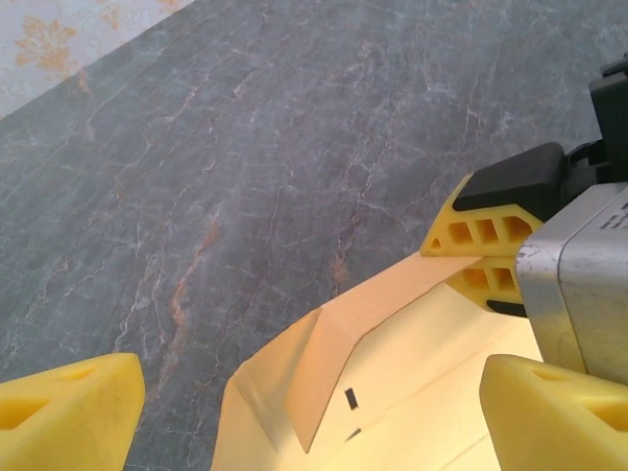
1. How far above or below the gripper's pointing line does the wallpaper near (47, 22) sit in the in-hand camera? Report lengths in centimetres. No need to be exact. Reply in plain English.
About 7 cm up.
2. Along the gripper's pointing direction, how far is the fingertip plane from the wallpaper near (47, 22)? Report lengths in centimetres. No need to be exact. Reply in plain English.
34 cm more.
3. Estimate the left/right move needed to align the gripper with the wallpaper near (47, 22). Report lengths in centimetres. No need to be exact. Reply in plain English.
My estimate is 24 cm to the left.
